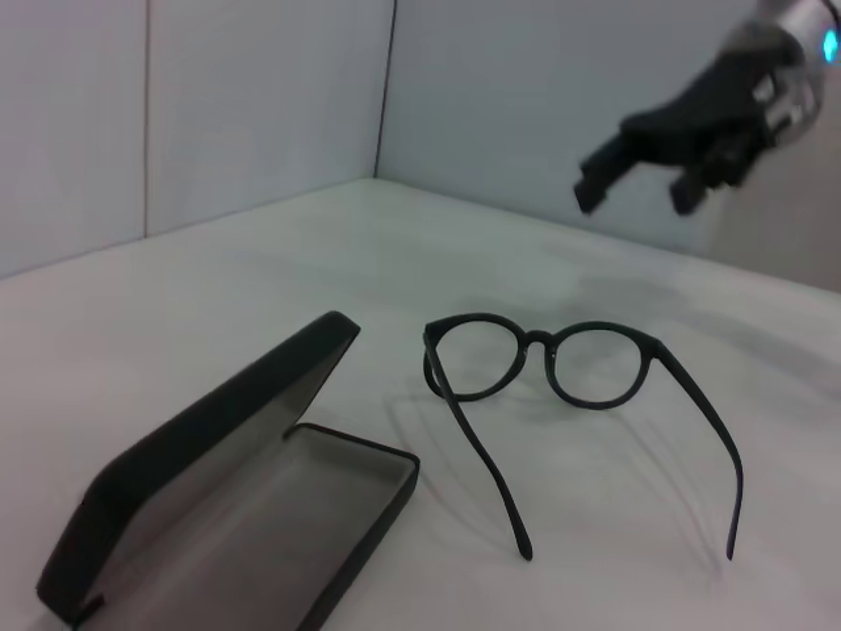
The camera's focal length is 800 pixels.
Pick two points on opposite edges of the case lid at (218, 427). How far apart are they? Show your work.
Real size ≈ 16.0 cm
Endpoints: (39, 596), (339, 314)
Size in pixels = sqrt((339 - 39)^2 + (596 - 314)^2) = 412 px
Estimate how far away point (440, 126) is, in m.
0.938
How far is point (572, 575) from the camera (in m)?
0.345
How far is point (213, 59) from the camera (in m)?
0.659
